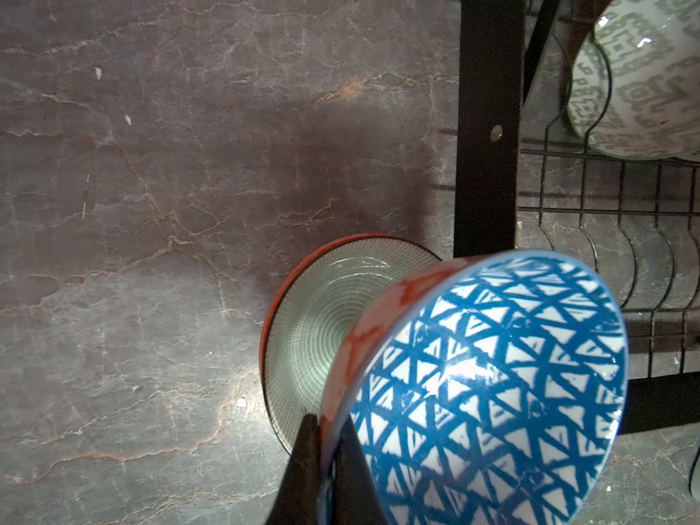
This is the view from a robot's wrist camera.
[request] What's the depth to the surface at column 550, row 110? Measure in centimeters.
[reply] 24.3
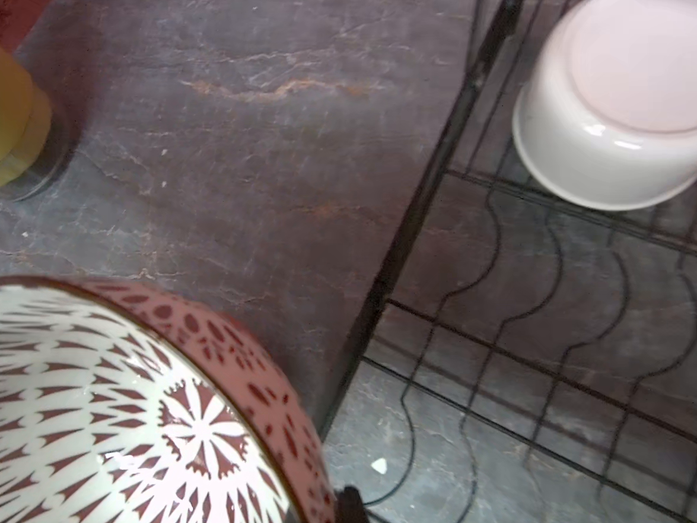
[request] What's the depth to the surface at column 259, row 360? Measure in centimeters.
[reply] 8.1
